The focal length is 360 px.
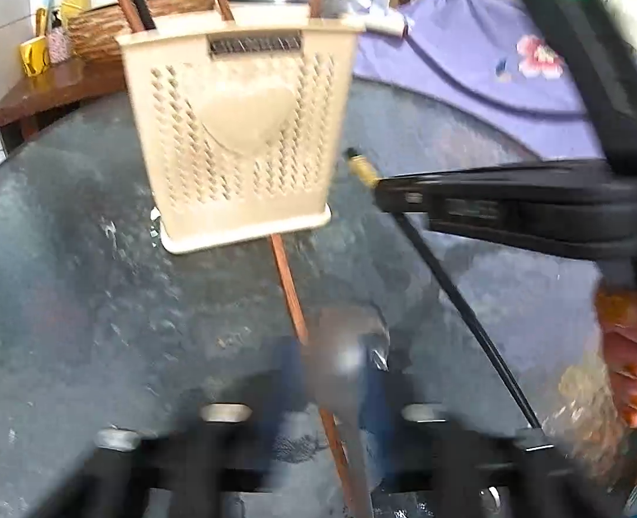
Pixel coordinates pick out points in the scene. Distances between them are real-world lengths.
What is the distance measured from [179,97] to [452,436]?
194 mm

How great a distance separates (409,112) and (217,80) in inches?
15.03

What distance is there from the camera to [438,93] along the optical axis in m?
0.738

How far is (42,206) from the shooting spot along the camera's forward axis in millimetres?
278

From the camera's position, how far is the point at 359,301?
0.234 meters

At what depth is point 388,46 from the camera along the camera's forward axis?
0.736 meters

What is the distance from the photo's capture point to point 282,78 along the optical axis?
7.32 inches

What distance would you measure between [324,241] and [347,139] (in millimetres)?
182

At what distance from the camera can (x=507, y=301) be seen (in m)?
0.244

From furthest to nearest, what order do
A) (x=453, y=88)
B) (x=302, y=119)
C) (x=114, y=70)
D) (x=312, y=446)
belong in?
(x=453, y=88) > (x=114, y=70) > (x=302, y=119) > (x=312, y=446)

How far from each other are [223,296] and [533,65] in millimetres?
856

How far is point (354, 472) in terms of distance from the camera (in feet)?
0.500

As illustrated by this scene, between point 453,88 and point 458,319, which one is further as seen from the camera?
point 453,88

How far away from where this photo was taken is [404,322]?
0.735ft

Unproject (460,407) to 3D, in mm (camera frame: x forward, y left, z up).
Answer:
(183, -81, -85)

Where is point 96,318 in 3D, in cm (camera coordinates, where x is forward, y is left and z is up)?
(20.3, 14.6, -3.9)

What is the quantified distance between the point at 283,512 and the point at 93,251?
0.745 ft

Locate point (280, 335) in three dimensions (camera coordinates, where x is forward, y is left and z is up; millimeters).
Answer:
(211, 22, -45)

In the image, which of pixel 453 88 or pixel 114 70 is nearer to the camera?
pixel 114 70

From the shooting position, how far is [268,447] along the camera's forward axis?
0.072 meters

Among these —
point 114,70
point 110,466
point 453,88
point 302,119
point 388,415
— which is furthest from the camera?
point 453,88

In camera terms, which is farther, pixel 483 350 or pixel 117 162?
pixel 117 162

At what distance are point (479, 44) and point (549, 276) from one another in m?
0.792
